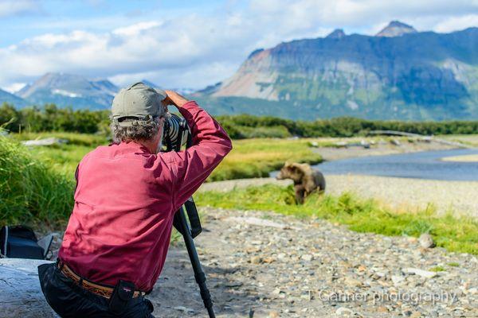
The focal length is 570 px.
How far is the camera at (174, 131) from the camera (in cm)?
309.1
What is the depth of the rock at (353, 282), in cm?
700.0
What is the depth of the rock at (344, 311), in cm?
571.9
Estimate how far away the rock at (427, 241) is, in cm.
942.2
